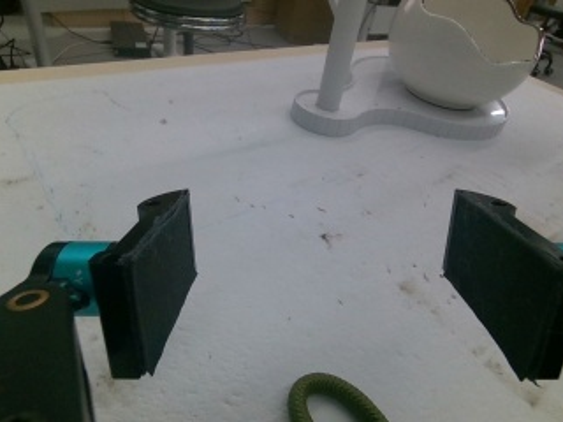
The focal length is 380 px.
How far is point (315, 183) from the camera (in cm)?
25.6
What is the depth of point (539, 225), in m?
0.26
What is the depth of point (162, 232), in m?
0.08
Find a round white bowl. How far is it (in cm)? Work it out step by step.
Pixel: (467, 48)
Endpoints: (389, 54), (539, 54)
Size in the image = 539 - 389 = 150 px
Physical size ≈ 13.2 cm
Distance from the camera = focal length · physical size / size in the image = 380 · 13.2 / 150 = 33.4 cm
